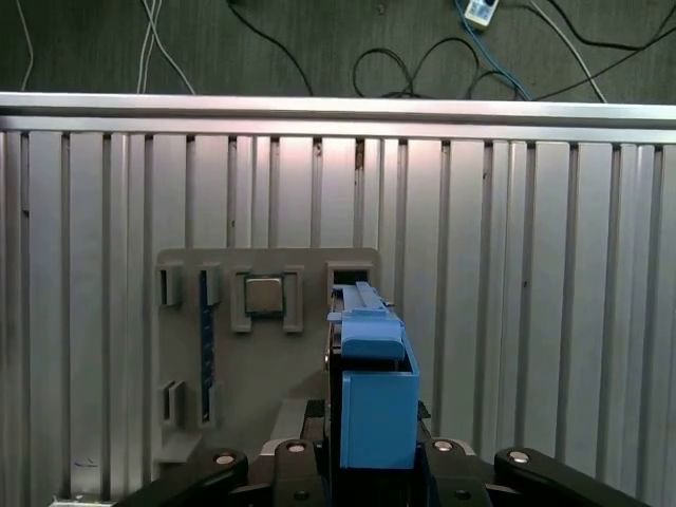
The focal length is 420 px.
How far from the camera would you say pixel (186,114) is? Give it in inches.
15.7 inches.
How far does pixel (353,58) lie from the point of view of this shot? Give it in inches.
47.8 inches.
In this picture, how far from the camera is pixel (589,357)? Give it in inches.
15.6 inches.
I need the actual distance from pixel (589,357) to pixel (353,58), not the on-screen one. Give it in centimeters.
107.9 centimeters.
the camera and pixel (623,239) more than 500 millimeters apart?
No.
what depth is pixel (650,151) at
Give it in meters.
0.388 meters.
